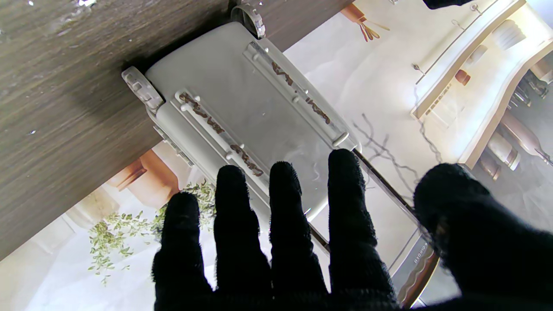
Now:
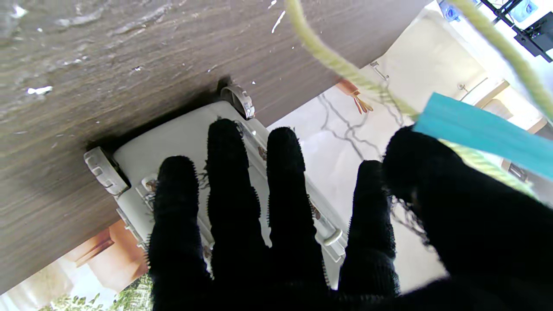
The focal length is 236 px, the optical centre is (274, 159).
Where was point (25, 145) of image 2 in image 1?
[77, 60]
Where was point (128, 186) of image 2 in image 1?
[163, 101]
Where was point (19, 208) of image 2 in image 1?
[73, 126]
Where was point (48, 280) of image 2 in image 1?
[97, 203]
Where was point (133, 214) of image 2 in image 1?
[172, 123]
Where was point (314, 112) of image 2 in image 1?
[320, 41]
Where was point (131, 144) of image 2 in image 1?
[158, 64]
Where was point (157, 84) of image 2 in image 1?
[177, 0]
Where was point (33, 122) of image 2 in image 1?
[83, 36]
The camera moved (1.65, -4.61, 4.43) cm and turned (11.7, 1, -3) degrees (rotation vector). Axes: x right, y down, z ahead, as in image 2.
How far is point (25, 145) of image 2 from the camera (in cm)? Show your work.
Match in image 1: (77, 60)
Lens distortion: small
Without the rotation = (77, 60) rotated by (-11.7, -1, 3) degrees = (87, 102)
Parallax in x = 87 - 25 = 62 px
Pixels from centre = 87 - 274 = -187 px
Depth = (focal length * move right - pixels from centre * move ahead) / parallax = (236 * 1.65 - (-187) * 4.43) / 62 = (389.4 - (-828.41)) / 62 = 1217.81 / 62 = 19.6 cm
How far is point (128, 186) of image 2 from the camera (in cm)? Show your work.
Match in image 1: (163, 101)
Lens distortion: small
Without the rotation = (163, 101) rotated by (-11.7, -1, 3) degrees = (163, 144)
Parallax in y = 144 - 186 = -42 px
Pixels from centre = 144 - 159 = -15 px
Depth = (focal length * move down - pixels from centre * move ahead) / parallax = (236 * (-4.61) - (-15) * 4.43) / (-42) = (-1087.96 - (-66.45)) / (-42) = -1021.51 / (-42) = 24.3 cm
